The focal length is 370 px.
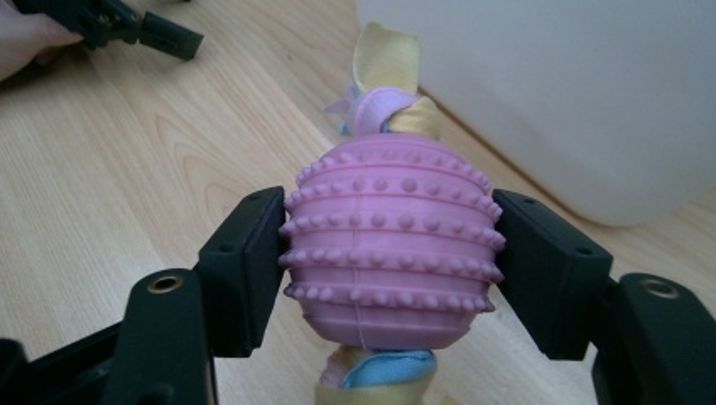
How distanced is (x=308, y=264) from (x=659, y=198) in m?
0.17

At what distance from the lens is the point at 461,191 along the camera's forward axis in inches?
3.13

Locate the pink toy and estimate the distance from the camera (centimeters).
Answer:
(392, 245), 7.3 centimeters

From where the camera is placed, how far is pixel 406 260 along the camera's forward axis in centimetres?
7.0

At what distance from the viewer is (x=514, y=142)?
0.690 feet

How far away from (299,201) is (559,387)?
0.549ft

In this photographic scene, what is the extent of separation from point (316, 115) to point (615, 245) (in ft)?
0.66

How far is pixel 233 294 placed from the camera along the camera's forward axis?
0.230 ft

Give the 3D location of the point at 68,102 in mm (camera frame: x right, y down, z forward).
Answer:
(-219, -76, 276)

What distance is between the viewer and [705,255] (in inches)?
7.98

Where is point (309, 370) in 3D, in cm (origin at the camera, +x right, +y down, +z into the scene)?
(-2.4, 8.4, 18.3)

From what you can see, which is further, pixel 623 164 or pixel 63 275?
pixel 63 275

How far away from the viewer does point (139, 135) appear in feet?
0.84

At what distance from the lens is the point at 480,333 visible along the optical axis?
0.19 meters

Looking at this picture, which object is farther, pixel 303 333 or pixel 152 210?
pixel 152 210

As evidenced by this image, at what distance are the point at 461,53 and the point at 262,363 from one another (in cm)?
19.6

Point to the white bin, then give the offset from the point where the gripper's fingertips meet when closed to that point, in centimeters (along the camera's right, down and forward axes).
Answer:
[573,93], offset (8.6, -5.4, 4.8)

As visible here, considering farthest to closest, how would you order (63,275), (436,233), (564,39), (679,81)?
(63,275) > (564,39) > (679,81) > (436,233)

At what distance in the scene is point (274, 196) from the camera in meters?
0.09
